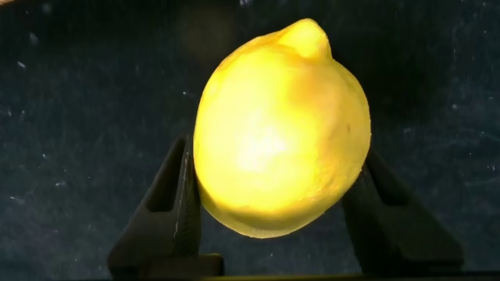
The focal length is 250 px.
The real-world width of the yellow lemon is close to 6.4 cm.
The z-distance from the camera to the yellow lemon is 7.0 cm.
